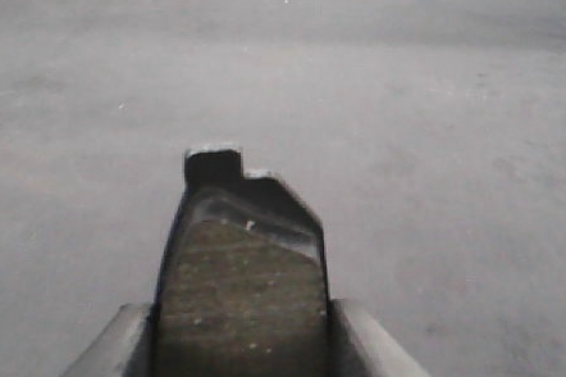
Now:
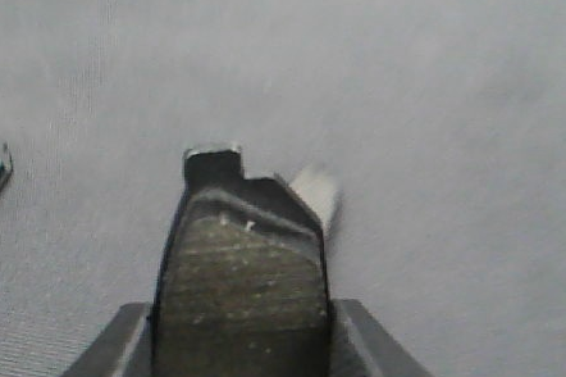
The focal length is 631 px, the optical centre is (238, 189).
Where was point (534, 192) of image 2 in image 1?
[409, 221]
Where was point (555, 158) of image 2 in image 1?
[423, 203]
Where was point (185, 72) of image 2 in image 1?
[168, 161]
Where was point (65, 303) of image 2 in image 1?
[81, 287]
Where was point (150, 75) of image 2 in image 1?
[143, 162]
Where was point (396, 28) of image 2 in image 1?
[316, 135]
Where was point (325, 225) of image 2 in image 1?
hidden
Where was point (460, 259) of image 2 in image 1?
[357, 258]
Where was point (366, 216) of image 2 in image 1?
hidden
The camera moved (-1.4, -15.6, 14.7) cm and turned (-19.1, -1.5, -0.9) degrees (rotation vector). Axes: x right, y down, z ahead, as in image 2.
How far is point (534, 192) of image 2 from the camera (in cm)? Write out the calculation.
In image 1: (409, 221)
Lens distortion: small
Without the rotation = (409, 221) rotated by (19.1, 1.5, 0.9) degrees = (435, 8)
Shift in y = 8 − 192 = -184 px
Pixels from centre = 8 − 189 = -181 px
Depth = (focal length × move down − pixels from centre × move ahead) / shift = (631 × (-15.6) − (-181) × 14.7) / (-184) = (-9843.6 − (-2660.7)) / (-184) = -7182.9 / (-184) = 39.0 cm
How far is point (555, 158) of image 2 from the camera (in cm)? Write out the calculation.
In image 1: (423, 203)
Lens distortion: small
Without the rotation = (423, 203) rotated by (19.1, 1.5, 0.9) degrees = (452, -11)
Shift in y = -11 − 158 = -169 px
Pixels from centre = -11 − 189 = -200 px
Depth = (focal length × move down − pixels from centre × move ahead) / shift = (631 × (-15.6) − (-200) × 14.7) / (-169) = (-9843.6 − (-2940)) / (-169) = -6903.6 / (-169) = 40.8 cm
